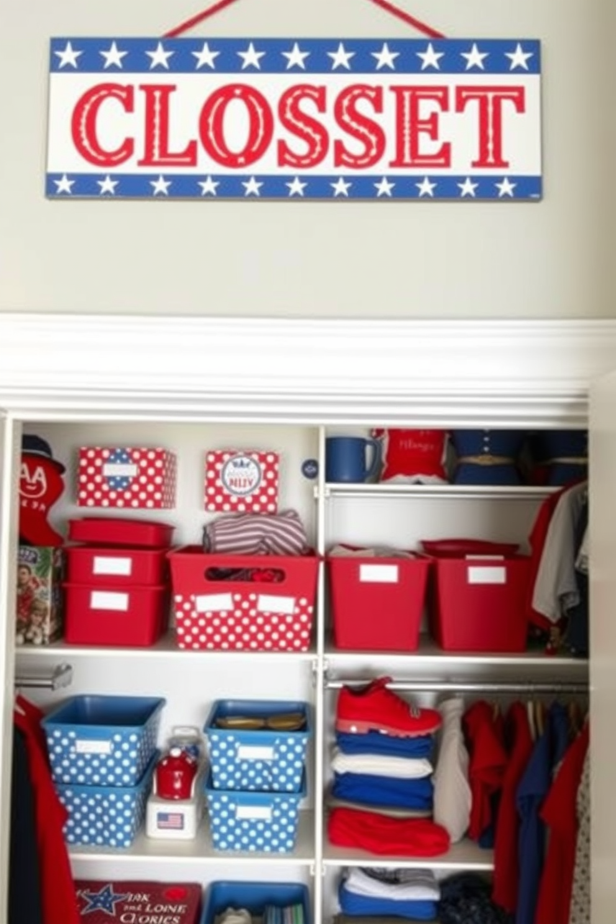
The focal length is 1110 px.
Q1. The closet rod at (471, 687) is how far from the camera? Give it in cm. Just the number.
A1. 300

Q2. The red sneaker is how far from the camera? Give it in cm. Just the number.
A2. 290

Q3. The red storage bin at (243, 600) is how far from the camera? Give it in cm. Just the number.
A3. 284

Q4. The blue polka dot fabric bin at (102, 739) is how far from the camera? Give it in cm. Just the number.
A4. 288

Q5. Point (99, 75) is how far from the camera? Give it in cm. Just the number.
A5. 191

